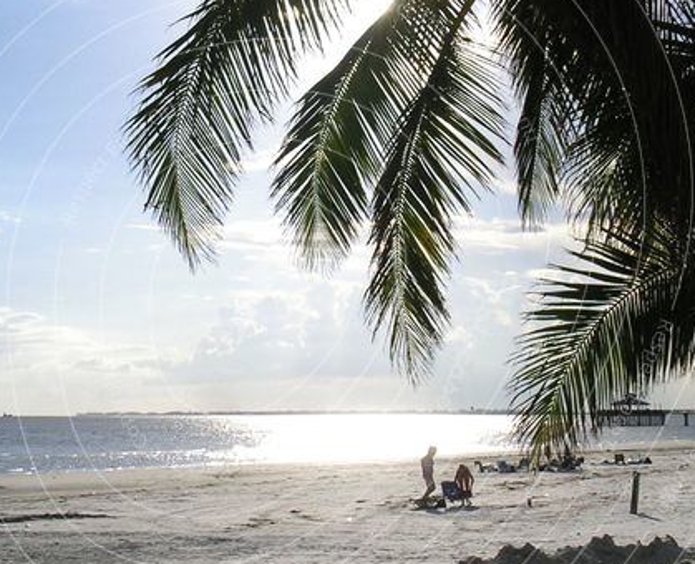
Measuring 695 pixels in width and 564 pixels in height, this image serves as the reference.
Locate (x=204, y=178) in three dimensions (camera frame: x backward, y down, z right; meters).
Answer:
(-6.90, -0.68, -0.94)

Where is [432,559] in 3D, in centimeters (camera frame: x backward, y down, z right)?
(-1437, 383, 116)

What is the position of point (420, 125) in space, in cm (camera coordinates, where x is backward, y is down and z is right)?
(-722, -105, 48)

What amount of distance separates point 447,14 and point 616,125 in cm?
201

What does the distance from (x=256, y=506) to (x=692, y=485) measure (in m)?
11.4

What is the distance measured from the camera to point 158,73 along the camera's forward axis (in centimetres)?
664

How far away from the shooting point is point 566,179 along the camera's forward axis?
28.7ft

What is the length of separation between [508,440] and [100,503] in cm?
2600

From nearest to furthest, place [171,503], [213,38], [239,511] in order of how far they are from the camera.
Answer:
1. [213,38]
2. [239,511]
3. [171,503]

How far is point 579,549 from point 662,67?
7.86 metres

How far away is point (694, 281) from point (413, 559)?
919 cm

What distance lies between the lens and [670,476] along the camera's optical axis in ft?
105

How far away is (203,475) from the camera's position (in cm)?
4566

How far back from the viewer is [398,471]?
43700mm

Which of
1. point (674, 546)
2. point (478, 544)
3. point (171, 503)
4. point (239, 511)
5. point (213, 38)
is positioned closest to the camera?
point (213, 38)

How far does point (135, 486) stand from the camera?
38435mm

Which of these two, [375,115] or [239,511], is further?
[239,511]

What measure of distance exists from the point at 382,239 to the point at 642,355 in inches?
82.7

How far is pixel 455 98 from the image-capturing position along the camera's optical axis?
7.36m

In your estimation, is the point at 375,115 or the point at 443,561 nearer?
the point at 375,115

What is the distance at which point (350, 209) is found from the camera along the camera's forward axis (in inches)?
302

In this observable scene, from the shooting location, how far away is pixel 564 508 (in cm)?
2245

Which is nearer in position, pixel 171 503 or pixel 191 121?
pixel 191 121
